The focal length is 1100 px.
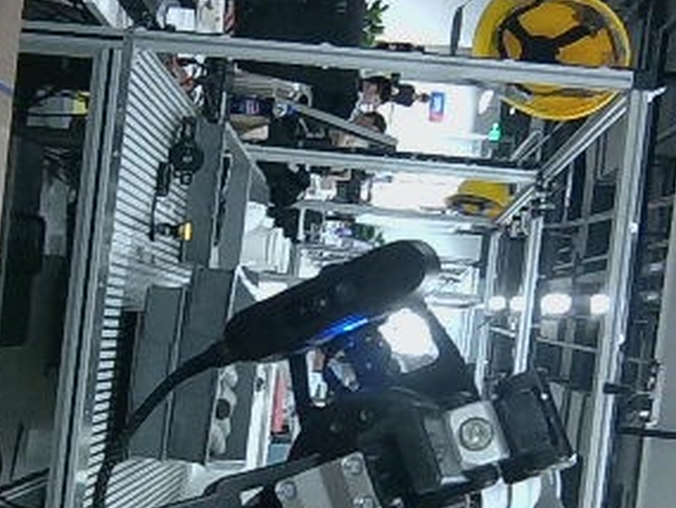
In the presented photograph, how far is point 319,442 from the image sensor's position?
1.246ft

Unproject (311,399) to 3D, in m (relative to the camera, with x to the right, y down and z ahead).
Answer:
(-0.010, 0.054, 0.403)

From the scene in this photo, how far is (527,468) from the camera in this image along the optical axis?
0.298 metres

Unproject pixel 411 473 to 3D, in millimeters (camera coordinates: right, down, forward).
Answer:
(21, 63, 312)

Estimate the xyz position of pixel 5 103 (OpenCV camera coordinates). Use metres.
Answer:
(-0.419, -0.190, 1.392)

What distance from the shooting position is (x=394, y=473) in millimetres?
318

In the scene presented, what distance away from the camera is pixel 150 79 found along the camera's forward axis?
2173mm

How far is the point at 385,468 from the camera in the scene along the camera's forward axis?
32.0 centimetres

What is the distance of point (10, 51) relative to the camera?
4.585ft

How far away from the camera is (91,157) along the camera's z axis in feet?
6.516

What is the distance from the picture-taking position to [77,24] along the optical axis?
2.022 metres

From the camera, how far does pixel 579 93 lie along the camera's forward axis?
7.865ft
